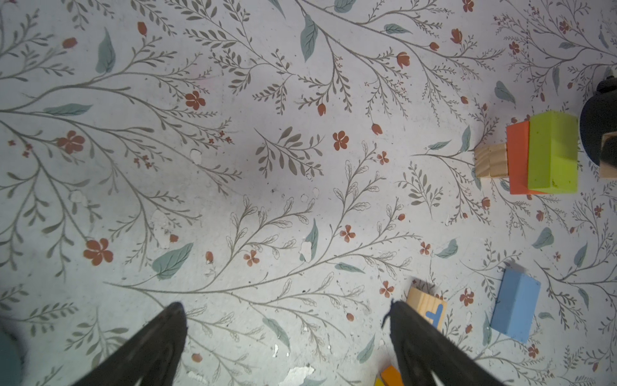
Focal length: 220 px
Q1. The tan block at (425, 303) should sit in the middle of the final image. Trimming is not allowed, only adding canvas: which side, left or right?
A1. Right

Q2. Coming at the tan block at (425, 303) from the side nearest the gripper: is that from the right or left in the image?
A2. Left

